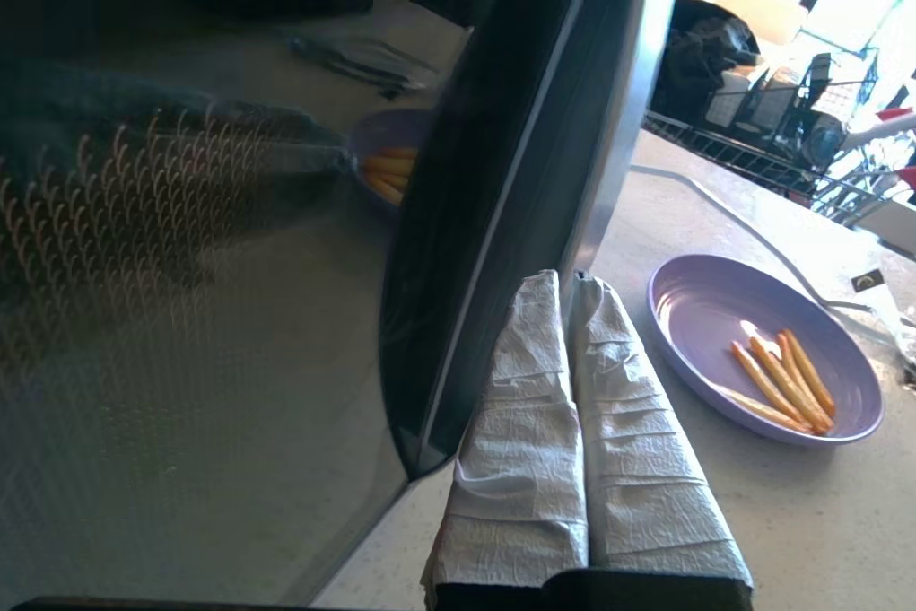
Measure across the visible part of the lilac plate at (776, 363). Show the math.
Real size ≈ 19.2 cm
Endpoints: (647, 283), (878, 426)
Size in the image = √((878 − 647)² + (426 − 283)²) = 272 px
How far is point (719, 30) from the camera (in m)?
1.147
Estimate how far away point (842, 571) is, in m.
0.339
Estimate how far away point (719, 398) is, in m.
0.385
